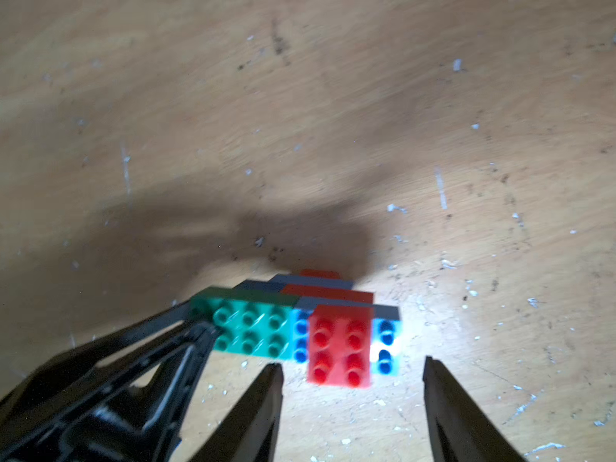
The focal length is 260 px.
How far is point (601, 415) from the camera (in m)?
0.21
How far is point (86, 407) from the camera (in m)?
0.11
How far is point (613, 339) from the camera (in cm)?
20.1
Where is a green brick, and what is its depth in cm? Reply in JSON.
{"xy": [250, 315], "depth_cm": 14.8}
